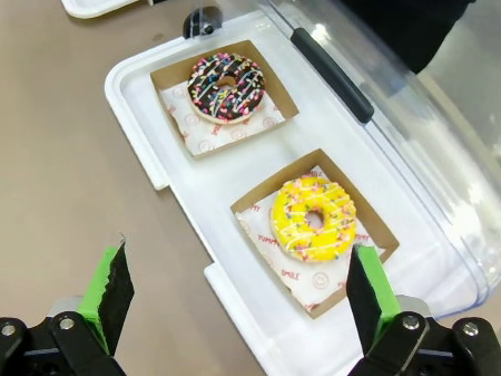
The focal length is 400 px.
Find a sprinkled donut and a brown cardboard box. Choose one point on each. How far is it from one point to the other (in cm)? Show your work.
Sprinkled donut: pixel (226, 84), depth ≈ 48.0 cm
Brown cardboard box: pixel (377, 229), depth ≈ 41.7 cm
Offset in the image plane ≈ 23.4 cm
Depth offset = 48.0 − 41.7 = 6.3 cm
Distance = √(offset in the image plane² + depth offset²) = √(23.4² + 6.3²) = 24.2 cm
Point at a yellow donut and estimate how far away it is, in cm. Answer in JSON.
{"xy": [305, 195], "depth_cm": 41.9}
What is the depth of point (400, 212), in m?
0.453
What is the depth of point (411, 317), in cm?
8.8
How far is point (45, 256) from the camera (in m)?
0.403
